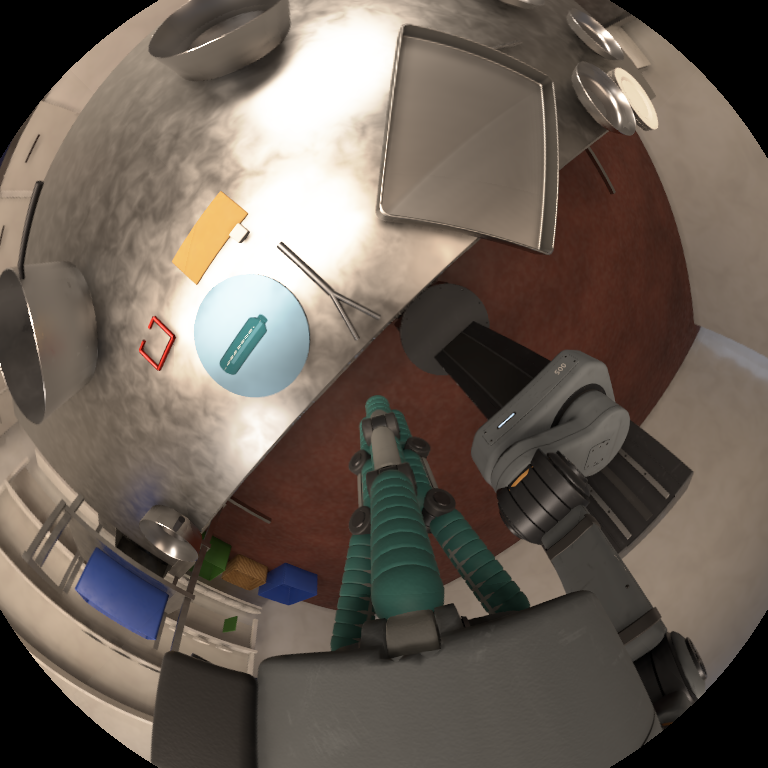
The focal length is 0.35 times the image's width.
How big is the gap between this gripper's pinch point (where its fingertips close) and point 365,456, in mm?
34

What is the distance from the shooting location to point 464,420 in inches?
67.06

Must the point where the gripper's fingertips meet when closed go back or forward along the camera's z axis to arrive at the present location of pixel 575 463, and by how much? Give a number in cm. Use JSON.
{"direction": "forward", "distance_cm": 13.8}

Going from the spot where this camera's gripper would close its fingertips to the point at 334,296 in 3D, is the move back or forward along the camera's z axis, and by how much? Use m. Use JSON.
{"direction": "forward", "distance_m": 0.302}

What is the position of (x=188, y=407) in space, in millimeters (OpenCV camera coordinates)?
(-481, 58, 538)

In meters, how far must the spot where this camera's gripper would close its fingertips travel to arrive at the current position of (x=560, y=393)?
0.337

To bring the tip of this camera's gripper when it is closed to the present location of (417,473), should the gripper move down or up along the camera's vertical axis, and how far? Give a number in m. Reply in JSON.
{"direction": "down", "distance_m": 0.018}

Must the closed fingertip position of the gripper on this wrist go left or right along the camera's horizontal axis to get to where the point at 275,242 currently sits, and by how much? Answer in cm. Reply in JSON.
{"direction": "left", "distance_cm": 20.3}

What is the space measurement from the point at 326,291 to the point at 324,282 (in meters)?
0.017

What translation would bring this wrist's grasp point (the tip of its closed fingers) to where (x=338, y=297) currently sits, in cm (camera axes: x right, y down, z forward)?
(-8.3, -18.7, 30.4)

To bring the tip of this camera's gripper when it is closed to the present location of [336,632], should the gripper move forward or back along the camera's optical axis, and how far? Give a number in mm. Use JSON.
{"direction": "back", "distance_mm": 105}

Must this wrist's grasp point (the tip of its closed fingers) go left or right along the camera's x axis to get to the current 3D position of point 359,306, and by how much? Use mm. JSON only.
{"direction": "left", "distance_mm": 45}

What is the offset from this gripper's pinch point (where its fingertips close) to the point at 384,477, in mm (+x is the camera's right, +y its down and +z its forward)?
(2, 7, -84)

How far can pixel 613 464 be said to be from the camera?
0.370 m

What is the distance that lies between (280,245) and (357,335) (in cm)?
23.0

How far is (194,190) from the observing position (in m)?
0.347

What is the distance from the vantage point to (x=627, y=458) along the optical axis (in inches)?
13.69

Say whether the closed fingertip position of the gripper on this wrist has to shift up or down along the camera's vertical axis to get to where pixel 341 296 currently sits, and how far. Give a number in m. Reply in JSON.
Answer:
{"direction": "up", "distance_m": 0.189}

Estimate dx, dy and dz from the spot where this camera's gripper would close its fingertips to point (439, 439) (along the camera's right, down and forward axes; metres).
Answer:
(0.372, 0.345, 1.566)
